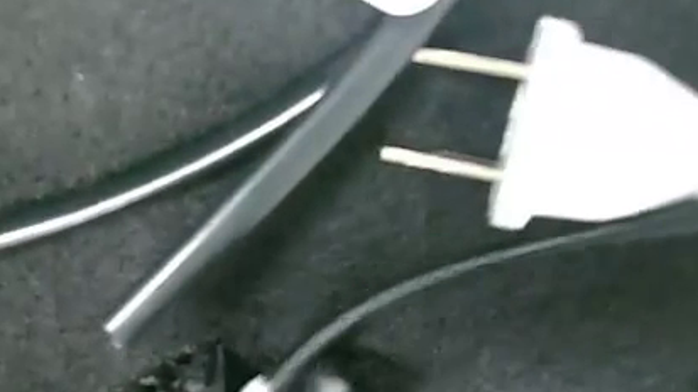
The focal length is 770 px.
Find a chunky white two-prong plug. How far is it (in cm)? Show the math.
Pixel: (610, 129)
Edge pixels: (581, 220), (651, 61)
Apparent size = sqrt((651 - 581)**2 + (220 - 61)**2) = 174 px
Real size ~ 2.1 cm
Distance from the camera = focal length * real size / apparent size = 770 * 2.1 / 174 = 9.3 cm
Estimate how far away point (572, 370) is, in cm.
11.3
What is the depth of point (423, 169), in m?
0.10
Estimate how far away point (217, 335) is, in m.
0.11
